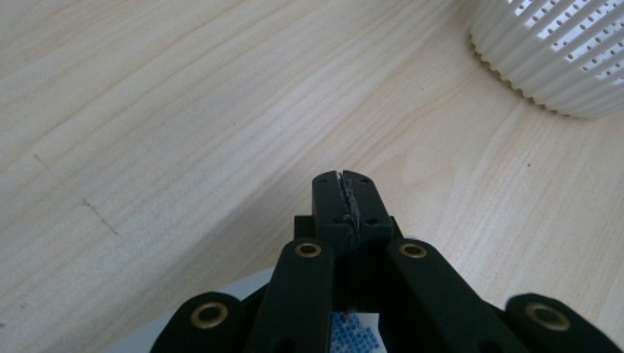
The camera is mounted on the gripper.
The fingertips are 0.022 metres off the table.
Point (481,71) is 0.000 metres above the table.
